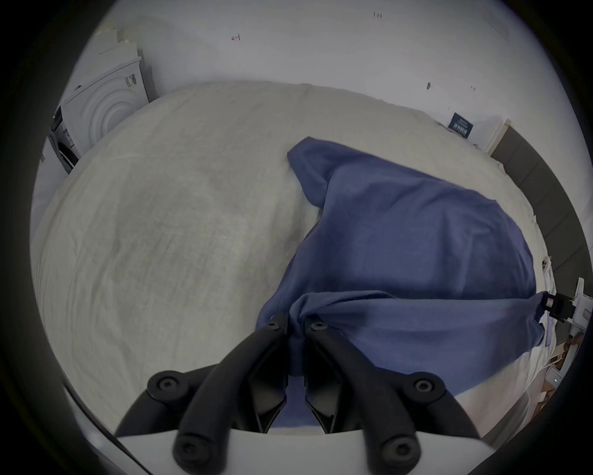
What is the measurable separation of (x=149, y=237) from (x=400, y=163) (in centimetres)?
38.9

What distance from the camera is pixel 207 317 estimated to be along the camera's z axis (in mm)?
126

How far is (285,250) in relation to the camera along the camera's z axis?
162mm

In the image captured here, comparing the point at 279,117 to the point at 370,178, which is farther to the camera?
the point at 279,117

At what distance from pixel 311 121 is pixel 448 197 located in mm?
291

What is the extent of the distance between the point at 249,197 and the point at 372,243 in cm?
14.3

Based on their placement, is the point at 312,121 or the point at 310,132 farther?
the point at 312,121

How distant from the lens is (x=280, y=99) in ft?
1.259

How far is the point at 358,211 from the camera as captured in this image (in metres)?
0.181

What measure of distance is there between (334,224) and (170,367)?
8.07 inches

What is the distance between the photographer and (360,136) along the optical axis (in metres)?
0.289

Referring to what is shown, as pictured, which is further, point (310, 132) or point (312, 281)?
point (310, 132)

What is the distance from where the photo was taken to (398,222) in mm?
186

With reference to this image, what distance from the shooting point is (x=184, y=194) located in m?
0.188

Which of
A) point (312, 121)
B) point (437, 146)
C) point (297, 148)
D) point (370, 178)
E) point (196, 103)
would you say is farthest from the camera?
point (196, 103)

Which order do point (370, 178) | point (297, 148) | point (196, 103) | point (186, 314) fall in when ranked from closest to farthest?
1. point (186, 314)
2. point (370, 178)
3. point (297, 148)
4. point (196, 103)

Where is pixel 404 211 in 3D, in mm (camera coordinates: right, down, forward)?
(134, -33, 192)

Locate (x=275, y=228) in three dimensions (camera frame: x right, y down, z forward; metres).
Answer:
(-0.021, -0.009, 0.172)

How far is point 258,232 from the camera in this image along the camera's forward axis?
0.169m

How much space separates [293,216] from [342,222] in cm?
5.0

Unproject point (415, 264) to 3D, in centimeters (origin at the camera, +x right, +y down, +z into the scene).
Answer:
(13.1, 2.9, 16.5)

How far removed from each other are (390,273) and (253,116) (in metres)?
0.376

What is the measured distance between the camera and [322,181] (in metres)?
0.191
